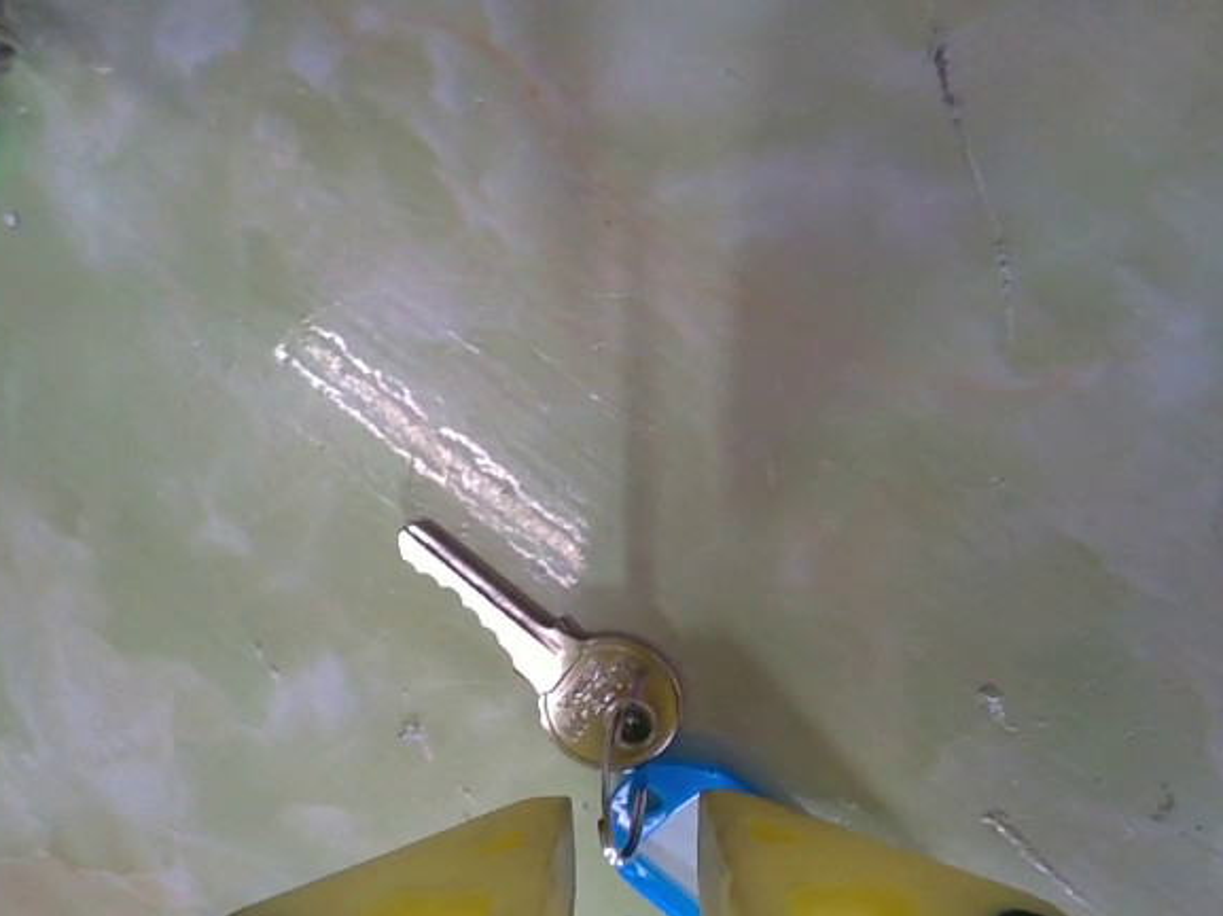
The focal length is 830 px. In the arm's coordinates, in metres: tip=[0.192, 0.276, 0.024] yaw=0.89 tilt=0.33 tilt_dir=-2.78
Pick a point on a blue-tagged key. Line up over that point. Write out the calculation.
Blue-tagged key: at (541, 637)
Going straight down, the gripper lands at: (661, 777)
Offset right in the image ≈ -0.015 m
Offset up in the image ≈ 0.017 m
Image right, in the arm's axes = (cos(yaw), sin(yaw)) = (cos(0.89), sin(0.89)) = (0.629, 0.777)
Image up, in the arm's axes = (-sin(yaw), cos(yaw)) = (-0.777, 0.629)
Move = offset right × image right + offset up × image up = -0.015 × (0.629, 0.777) + 0.017 × (-0.777, 0.629) = (-0.023, -0.001) m
Target = tip + move = (0.192, 0.276) + (-0.023, -0.001) = (0.169, 0.275) m
Distance to move = √((-0.023)² + (-0.001)²) = 0.023 m
Lined up to begin with (within 0.02 m)? 0.023 ≥ 0.02, so no
